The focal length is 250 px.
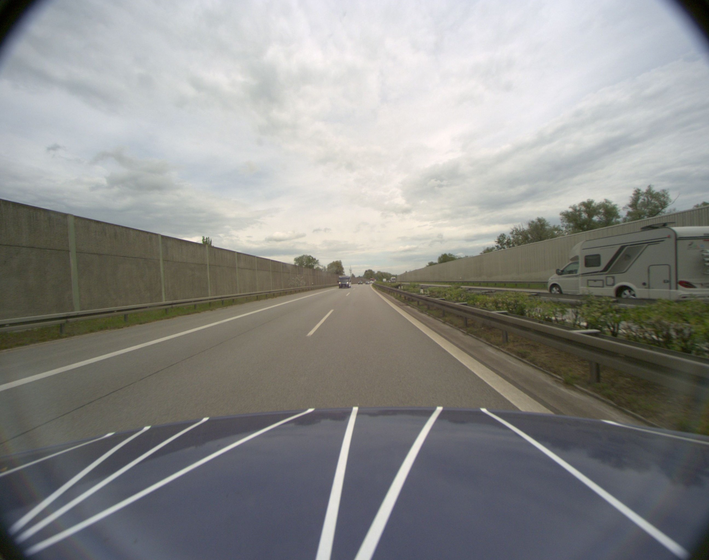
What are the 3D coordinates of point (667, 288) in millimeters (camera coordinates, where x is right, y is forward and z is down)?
(10025, 8013, 193)

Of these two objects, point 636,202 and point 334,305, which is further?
point 636,202

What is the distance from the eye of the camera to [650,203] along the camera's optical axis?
41152mm

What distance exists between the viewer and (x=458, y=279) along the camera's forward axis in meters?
45.6

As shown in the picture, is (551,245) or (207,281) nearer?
(207,281)

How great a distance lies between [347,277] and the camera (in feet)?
170

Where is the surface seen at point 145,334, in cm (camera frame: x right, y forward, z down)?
(-706, 837, 174)

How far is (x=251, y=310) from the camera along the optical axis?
14658 millimetres

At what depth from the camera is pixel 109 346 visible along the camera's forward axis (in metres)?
6.82

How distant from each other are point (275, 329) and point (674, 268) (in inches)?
512

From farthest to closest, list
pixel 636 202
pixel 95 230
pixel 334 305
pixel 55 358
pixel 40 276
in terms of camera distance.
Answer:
1. pixel 636 202
2. pixel 334 305
3. pixel 95 230
4. pixel 40 276
5. pixel 55 358

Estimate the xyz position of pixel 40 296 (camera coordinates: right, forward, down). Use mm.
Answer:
(-10582, 8364, 459)

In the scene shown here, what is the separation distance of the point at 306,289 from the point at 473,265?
89.2 ft

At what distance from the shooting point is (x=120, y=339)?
760 cm

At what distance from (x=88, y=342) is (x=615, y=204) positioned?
76129mm

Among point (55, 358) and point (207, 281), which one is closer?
point (55, 358)

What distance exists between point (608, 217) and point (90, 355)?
75238 millimetres

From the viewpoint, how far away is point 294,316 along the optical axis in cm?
1177

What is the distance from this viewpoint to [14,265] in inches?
305

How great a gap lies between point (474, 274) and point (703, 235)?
108 ft

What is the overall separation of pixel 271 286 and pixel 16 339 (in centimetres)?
2167

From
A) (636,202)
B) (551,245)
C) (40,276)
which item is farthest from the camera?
(636,202)

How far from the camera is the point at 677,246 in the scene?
7717 millimetres
